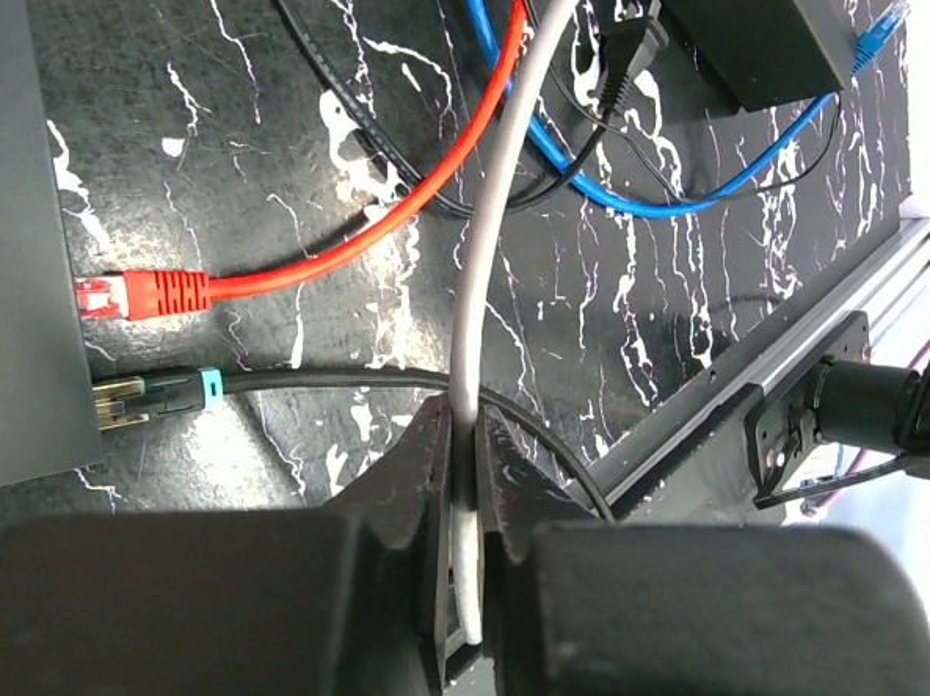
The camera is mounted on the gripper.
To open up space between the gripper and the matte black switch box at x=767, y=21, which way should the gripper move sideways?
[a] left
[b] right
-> [a]
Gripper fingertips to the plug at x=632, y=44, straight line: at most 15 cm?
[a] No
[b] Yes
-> [a]
